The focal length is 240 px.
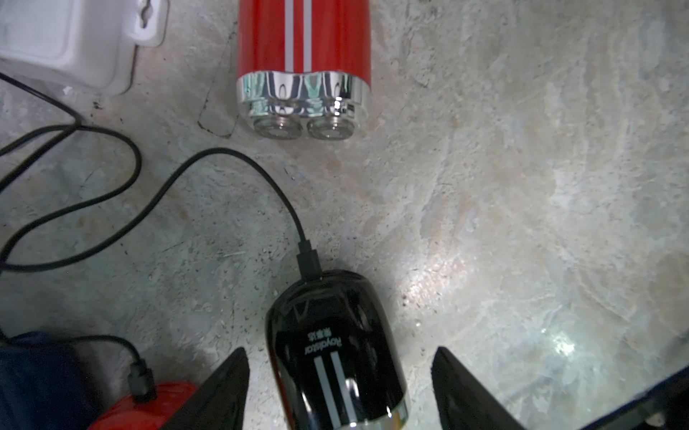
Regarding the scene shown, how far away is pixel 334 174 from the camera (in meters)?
0.126

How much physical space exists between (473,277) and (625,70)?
0.412 ft

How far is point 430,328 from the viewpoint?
0.424ft

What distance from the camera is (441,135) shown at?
0.411 feet

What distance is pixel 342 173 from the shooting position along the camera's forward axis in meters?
0.126

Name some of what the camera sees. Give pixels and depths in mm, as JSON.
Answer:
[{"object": "worktop", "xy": [522, 186], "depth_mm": 126}, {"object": "black shaver", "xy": [327, 320], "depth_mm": 94}]

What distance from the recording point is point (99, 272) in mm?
128

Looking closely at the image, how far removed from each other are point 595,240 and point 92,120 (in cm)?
27.0

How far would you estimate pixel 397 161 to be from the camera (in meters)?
0.126

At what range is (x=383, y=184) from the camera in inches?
4.97

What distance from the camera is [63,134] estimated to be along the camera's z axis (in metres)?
0.124

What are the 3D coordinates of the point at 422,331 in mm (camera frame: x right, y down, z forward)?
(44, 57, 129)

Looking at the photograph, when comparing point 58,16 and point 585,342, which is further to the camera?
point 585,342

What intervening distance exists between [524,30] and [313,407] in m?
0.190

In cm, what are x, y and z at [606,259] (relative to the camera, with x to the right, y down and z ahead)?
(14.2, 2.0, 12.8)

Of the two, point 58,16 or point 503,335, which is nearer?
point 58,16

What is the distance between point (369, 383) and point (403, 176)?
3.52 inches
